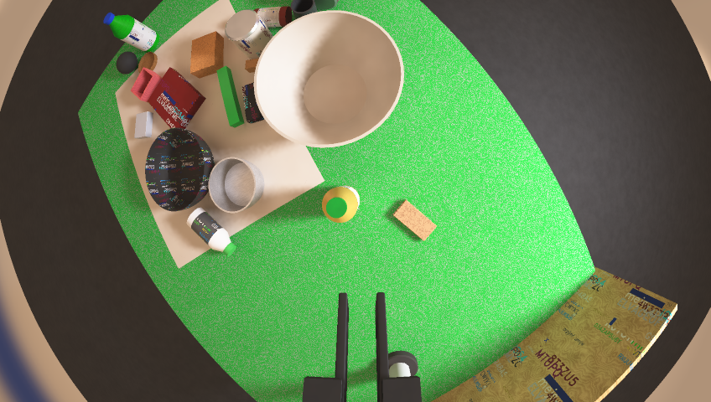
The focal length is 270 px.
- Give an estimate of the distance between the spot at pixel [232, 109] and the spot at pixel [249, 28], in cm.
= 17.3
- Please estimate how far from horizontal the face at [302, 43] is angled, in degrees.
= 64
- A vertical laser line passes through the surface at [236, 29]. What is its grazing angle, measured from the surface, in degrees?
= 90
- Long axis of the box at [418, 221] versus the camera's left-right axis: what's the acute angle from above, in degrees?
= 40
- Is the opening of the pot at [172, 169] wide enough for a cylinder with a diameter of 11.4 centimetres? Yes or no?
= Yes
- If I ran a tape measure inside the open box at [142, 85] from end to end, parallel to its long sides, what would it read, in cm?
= 6.3
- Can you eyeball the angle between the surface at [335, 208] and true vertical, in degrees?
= 90
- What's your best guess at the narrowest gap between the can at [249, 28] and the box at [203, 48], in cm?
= 5.9
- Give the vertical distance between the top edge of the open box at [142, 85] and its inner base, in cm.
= 4.2
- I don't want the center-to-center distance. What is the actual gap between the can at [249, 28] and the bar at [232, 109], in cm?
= 4.9
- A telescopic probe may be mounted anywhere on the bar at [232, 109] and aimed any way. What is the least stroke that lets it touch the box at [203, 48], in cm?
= 0.6
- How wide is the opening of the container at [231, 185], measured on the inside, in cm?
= 10.2
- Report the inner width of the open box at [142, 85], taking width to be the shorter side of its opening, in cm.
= 5.2
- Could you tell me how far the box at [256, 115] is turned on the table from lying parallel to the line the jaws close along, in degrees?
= 79
